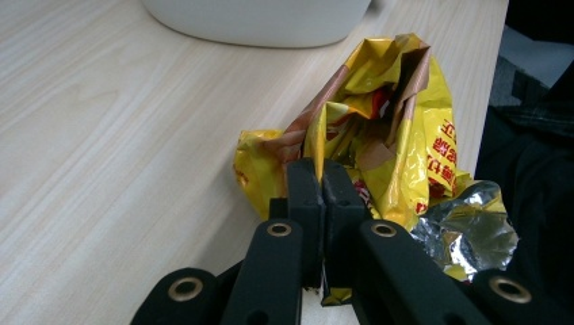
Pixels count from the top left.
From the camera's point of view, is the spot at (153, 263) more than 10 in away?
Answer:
no
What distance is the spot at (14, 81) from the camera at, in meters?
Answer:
roughly 0.177 m
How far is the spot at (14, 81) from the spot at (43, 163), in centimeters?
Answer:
roughly 6.2 cm
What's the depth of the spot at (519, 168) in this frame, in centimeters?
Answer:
roughly 34.0 cm
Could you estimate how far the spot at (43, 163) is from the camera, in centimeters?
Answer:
roughly 15.9 cm
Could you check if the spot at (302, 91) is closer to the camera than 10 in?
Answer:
yes
